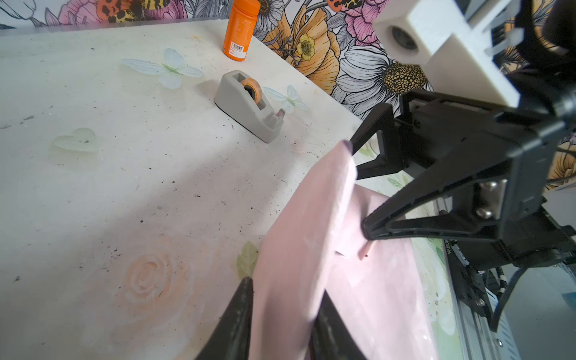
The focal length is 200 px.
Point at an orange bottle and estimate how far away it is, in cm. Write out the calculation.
Position in the image: (243, 19)
Edges: (227, 25), (253, 32)
Apparent size = √((253 - 227)² + (32 - 25)²) = 27 px
Physical size ≈ 5.3 cm
Depth = focal length × physical size / apparent size = 200 × 5.3 / 27 = 39.3 cm
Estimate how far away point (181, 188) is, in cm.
23.5
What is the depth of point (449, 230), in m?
0.13
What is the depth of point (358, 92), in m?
0.62
